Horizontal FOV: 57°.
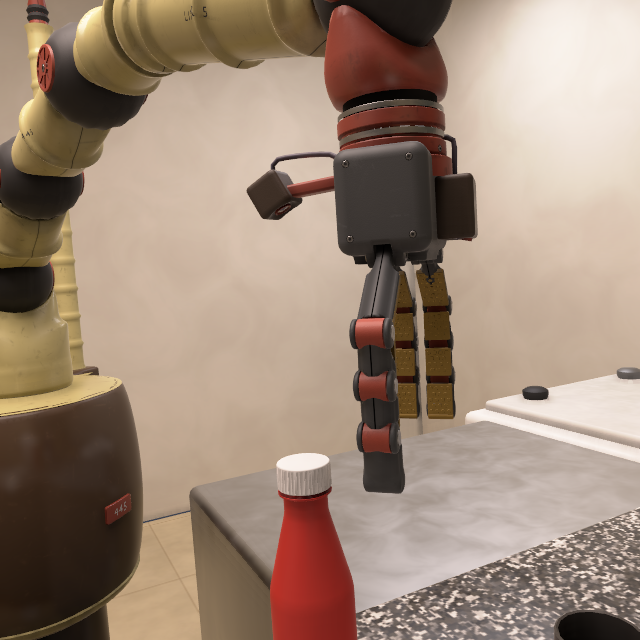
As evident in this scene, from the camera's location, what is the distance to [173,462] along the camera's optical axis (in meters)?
3.00

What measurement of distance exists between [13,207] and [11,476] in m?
0.37

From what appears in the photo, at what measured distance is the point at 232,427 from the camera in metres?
3.13

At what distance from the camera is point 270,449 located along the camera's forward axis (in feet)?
10.63

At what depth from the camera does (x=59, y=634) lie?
924 mm

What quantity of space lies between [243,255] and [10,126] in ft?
3.96

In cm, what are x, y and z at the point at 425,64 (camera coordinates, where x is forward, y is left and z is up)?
(33.3, -6.0, 14.5)

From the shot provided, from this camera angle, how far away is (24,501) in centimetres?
81.6

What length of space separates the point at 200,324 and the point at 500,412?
2.02m

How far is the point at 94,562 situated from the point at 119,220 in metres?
2.20

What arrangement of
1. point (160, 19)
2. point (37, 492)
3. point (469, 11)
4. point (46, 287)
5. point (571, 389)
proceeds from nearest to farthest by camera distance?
point (160, 19) → point (37, 492) → point (46, 287) → point (571, 389) → point (469, 11)

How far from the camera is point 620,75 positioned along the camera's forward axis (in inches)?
90.39

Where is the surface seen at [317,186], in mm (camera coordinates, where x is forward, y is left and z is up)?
(365, 2, 83)

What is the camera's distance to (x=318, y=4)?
0.34 metres

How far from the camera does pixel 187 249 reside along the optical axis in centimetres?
298.4

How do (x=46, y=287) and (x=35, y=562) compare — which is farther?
(x=46, y=287)

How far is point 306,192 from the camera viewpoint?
36.8 cm

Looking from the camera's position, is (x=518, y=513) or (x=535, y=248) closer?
(x=518, y=513)

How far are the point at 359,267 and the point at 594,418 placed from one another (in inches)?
93.92

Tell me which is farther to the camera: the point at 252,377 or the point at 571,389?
the point at 252,377

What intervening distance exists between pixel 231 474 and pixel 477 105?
230.5 cm

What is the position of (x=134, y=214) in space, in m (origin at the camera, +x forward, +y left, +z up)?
(2.859, 0.900, 0.512)

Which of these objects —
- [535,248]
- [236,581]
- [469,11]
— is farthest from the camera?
[469,11]
